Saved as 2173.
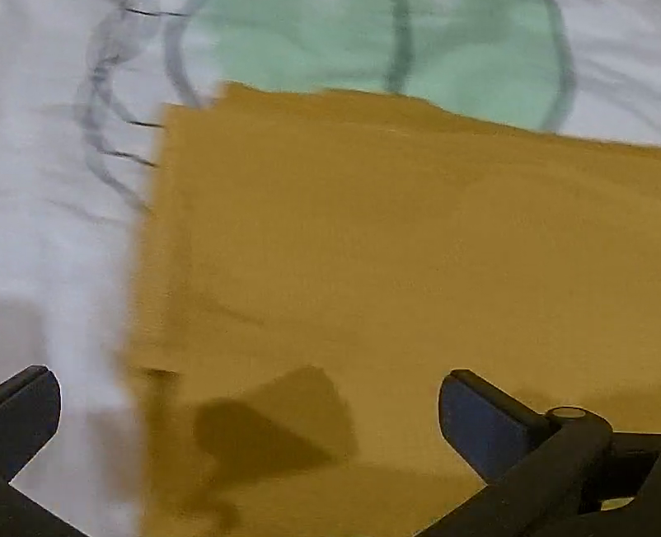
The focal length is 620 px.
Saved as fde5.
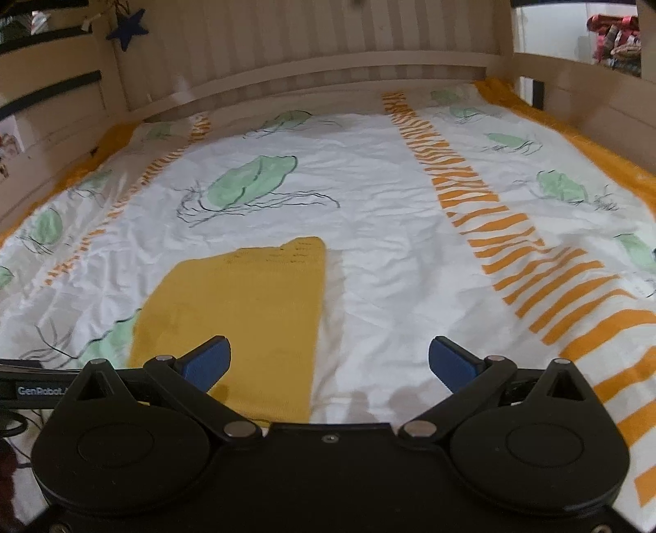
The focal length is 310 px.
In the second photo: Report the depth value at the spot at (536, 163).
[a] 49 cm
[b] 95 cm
[a]
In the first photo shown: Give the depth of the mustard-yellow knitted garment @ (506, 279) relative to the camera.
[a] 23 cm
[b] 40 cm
[a]
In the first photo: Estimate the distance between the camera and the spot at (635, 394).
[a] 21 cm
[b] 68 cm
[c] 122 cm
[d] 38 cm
[a]
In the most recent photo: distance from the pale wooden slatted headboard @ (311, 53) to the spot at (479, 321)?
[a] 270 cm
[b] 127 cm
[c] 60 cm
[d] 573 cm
[b]
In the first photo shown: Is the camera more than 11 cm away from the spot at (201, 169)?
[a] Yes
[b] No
[a]
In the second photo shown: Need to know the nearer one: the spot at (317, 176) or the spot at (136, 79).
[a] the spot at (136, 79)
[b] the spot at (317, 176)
[b]
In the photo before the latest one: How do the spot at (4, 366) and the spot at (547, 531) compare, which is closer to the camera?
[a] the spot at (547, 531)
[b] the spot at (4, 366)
[a]
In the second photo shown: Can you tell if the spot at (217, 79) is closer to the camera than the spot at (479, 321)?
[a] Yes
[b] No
[b]
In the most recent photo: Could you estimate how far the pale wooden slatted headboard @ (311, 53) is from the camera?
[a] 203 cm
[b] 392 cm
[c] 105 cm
[c]
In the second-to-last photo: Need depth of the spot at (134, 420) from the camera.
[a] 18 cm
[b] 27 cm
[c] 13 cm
[a]
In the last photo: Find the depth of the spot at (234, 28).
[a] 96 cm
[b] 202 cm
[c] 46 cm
[a]
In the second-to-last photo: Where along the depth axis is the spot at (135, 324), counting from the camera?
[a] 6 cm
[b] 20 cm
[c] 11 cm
[b]
